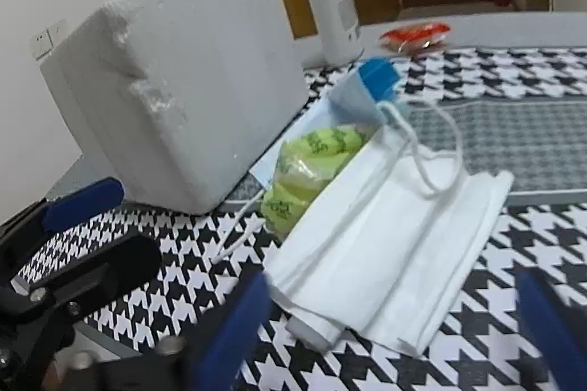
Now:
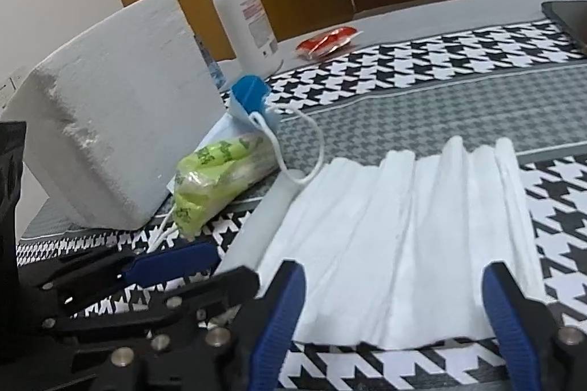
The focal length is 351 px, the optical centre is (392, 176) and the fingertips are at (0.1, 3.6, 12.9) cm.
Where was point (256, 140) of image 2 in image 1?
[370, 132]
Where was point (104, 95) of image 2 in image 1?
[185, 53]
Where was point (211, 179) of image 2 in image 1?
[325, 172]
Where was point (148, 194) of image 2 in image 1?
[221, 176]
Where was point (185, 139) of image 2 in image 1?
[271, 119]
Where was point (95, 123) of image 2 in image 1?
[171, 84]
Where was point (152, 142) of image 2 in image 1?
[233, 115]
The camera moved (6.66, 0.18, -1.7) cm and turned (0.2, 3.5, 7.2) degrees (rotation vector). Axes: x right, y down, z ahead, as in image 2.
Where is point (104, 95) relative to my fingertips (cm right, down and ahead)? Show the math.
Same point in image 1: (185, 53)
Lens distortion: too large to triangulate
Depth by eye ~ 19.4 cm
Right of the camera ~ -21.9 cm
Down from the camera ~ -6.2 cm
From the fingertips = (right, down, depth) - fingertips = (-21.9, -6.2, 19.4) - (0.1, 3.6, 12.9) = (-22.0, -9.8, 6.5) cm
Is that point where the fingertips would close? no
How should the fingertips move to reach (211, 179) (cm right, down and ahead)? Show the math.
Same point in image 1: (325, 172)
Lens distortion: too large to triangulate
Depth by eye ~ 19.8 cm
Right of the camera ~ -11.3 cm
Down from the camera ~ 0.2 cm
From the fingertips = (right, down, depth) - fingertips = (-11.3, 0.2, 19.8) - (0.1, 3.6, 12.9) = (-11.4, -3.4, 6.9) cm
Is that point where the fingertips would close? no
